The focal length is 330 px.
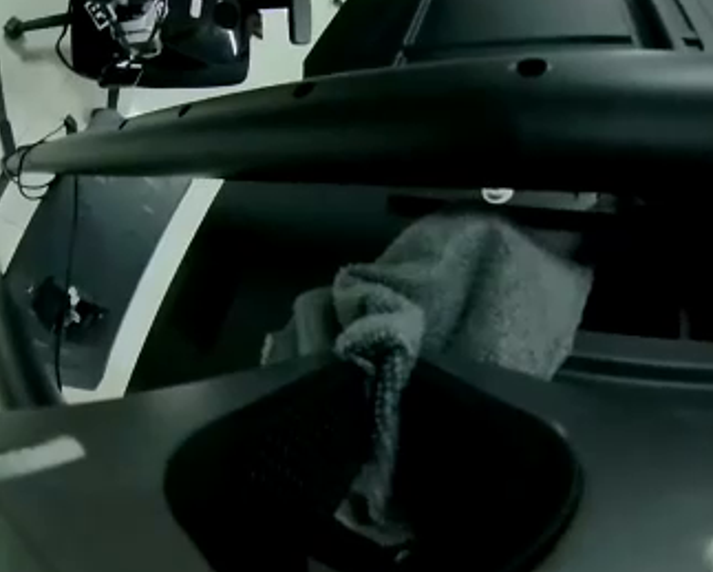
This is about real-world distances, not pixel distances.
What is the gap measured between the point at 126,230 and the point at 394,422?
2.137 ft

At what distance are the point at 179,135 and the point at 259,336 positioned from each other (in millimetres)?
136

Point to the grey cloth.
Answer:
(455, 290)

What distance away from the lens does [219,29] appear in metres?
0.617

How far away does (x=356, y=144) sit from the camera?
11.9 cm

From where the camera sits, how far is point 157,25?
48.3 cm

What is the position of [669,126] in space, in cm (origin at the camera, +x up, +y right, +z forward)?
(4.0, 9.2, 6.6)

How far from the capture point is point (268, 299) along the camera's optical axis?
0.768ft

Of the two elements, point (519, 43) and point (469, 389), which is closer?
point (469, 389)

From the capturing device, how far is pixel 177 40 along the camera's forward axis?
0.558 metres

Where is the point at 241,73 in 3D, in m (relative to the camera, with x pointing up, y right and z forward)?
(0.594, -0.354, 0.818)

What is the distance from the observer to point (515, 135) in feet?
0.294

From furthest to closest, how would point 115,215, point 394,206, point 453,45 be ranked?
point 115,215 → point 453,45 → point 394,206

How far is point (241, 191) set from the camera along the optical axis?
0.286 metres

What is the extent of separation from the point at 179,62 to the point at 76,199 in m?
0.426

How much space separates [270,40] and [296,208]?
1.700 m

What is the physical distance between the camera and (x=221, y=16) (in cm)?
60.5

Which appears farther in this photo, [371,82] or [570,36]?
[570,36]
